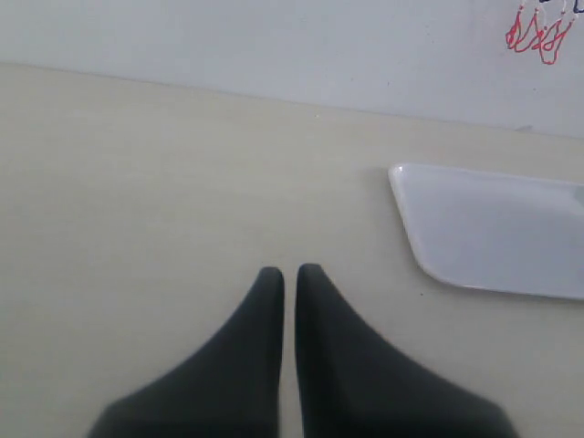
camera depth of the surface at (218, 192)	0.458 meters.
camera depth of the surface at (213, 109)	0.615 meters.
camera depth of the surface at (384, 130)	0.632 meters.
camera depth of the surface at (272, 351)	0.075 meters.
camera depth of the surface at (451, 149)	0.606 meters.
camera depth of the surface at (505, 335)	0.350 meters.
